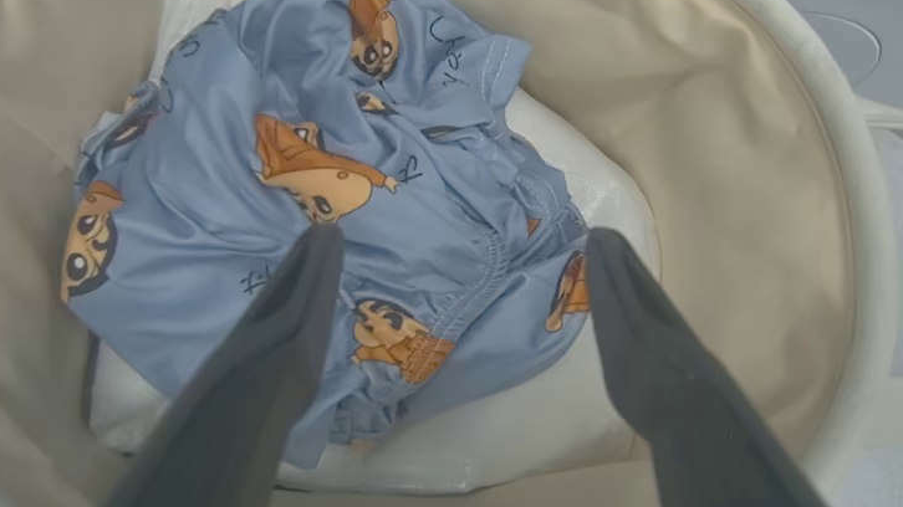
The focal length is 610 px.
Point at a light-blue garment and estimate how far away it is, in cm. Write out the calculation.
Pixel: (316, 117)
Edge pixels: (171, 54), (515, 384)
Apparent size = sqrt((515 - 171)**2 + (384 - 54)**2) = 477 px
Actual size ~ 17.8 cm
Depth = focal length * actual size / apparent size = 610 * 17.8 / 477 = 22.8 cm
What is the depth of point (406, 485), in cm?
24.3
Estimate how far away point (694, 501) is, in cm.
7.0
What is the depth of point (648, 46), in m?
0.263
